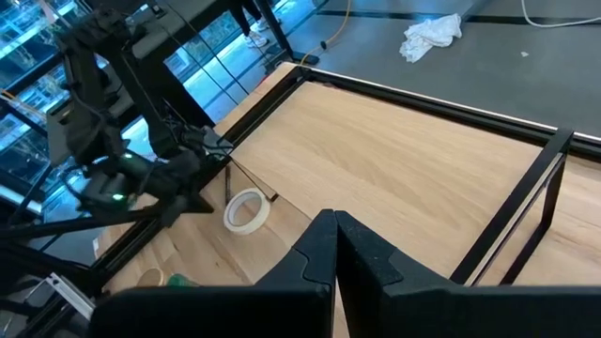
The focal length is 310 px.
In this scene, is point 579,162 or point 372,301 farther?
point 579,162

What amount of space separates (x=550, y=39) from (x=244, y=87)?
7.170ft

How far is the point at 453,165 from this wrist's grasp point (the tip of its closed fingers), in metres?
0.27

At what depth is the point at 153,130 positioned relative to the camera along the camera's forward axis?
639 mm

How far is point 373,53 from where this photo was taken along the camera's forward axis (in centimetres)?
224.0

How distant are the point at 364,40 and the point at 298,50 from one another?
681 millimetres

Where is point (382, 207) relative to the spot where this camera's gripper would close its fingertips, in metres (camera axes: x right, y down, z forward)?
(0.074, 0.024, 0.228)

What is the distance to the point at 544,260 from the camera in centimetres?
37.0

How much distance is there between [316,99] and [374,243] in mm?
461

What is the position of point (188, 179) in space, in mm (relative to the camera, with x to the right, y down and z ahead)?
(-232, 19, 596)

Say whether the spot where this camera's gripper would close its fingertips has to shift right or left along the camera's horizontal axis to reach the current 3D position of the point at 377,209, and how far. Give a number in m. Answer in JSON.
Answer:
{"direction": "right", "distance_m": 0.068}

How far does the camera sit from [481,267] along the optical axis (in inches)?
10.26

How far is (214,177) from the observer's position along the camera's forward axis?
2.490 feet

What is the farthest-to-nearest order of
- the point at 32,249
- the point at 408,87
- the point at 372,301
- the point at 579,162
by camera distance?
the point at 408,87 > the point at 32,249 > the point at 579,162 > the point at 372,301

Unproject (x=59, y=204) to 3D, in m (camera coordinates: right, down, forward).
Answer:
(-2.316, 0.321, 2.821)

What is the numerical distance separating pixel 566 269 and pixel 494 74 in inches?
62.15

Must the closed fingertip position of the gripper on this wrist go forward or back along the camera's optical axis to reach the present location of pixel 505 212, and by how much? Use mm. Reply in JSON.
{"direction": "forward", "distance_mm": 161}

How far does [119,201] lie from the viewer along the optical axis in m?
0.49

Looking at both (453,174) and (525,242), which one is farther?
(525,242)

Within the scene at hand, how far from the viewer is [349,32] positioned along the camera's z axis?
2.57 metres

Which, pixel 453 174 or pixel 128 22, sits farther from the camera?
pixel 128 22

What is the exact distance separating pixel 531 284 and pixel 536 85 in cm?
148.4

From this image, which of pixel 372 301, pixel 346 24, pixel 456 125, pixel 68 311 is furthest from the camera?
pixel 346 24

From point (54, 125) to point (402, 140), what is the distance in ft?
3.97

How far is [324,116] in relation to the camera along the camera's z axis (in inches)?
18.83

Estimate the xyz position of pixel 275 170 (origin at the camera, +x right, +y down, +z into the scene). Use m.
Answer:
(-0.045, 0.001, 0.450)

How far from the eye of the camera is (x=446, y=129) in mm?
366
